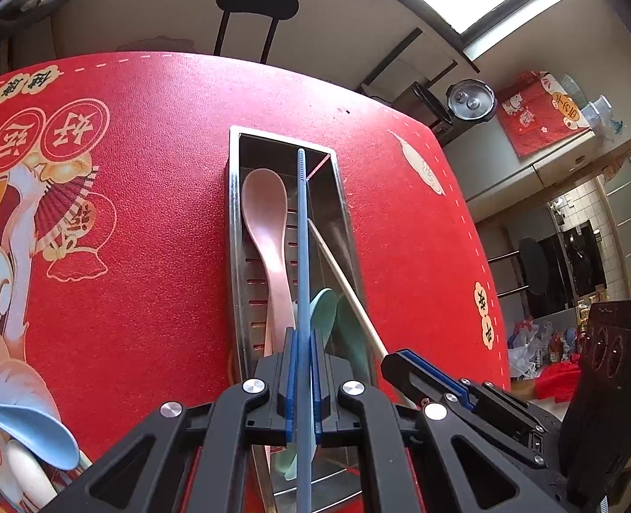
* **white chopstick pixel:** <343, 276>
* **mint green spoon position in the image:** <326, 311>
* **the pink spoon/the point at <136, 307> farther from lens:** the pink spoon
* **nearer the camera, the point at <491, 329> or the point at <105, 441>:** the point at <105, 441>
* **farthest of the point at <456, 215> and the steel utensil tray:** the point at <456, 215>
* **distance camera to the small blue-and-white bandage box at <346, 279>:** not in this picture
